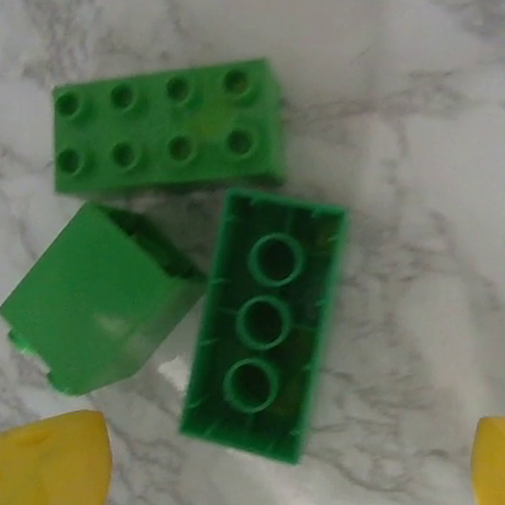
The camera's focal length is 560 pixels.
which way from the gripper is the long green studded plastic brick at pixel <201, 124> in the image, left or right?
left
is the robot hand on the right or left of the green two-stud lego at pixel <111, 286> in this shot?
right
Up or down in the image: which way must the long green studded plastic brick at pixel <201, 124> move to reach the green two-stud lego at pixel <111, 286>?
down
